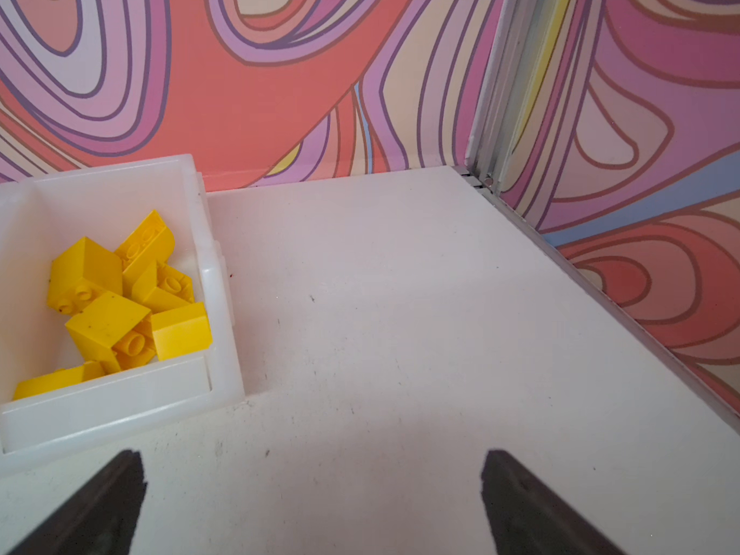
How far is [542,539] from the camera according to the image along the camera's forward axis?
81 millimetres

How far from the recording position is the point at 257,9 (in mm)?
333

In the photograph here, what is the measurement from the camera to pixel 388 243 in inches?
13.19

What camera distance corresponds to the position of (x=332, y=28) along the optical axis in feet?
1.194

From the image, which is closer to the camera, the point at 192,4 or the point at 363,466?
the point at 363,466

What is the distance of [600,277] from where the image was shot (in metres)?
0.389

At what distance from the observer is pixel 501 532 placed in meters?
0.095

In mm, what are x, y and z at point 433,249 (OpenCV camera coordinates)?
(52, -24, 333)

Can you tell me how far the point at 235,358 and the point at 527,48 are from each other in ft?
1.393

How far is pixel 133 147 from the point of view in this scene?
1.190ft

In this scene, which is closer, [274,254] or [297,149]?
[274,254]

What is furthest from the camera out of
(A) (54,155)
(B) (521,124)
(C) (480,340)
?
(B) (521,124)

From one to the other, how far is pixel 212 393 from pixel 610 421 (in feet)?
0.710

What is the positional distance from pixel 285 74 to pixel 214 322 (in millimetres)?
302

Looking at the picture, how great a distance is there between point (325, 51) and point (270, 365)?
31.4 cm

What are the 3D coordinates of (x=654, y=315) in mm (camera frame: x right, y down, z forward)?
(228, 28, 347)

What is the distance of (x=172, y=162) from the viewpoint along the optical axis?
253 mm

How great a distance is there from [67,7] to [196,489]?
397 mm

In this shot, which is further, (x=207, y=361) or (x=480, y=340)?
(x=480, y=340)

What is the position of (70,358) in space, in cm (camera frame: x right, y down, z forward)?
(-19.2, 4.9, 20.5)

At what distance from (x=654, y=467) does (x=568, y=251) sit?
245 millimetres

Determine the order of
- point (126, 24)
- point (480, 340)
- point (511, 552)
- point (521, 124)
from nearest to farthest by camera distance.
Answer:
1. point (511, 552)
2. point (480, 340)
3. point (126, 24)
4. point (521, 124)

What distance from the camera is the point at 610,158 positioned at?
0.358 metres
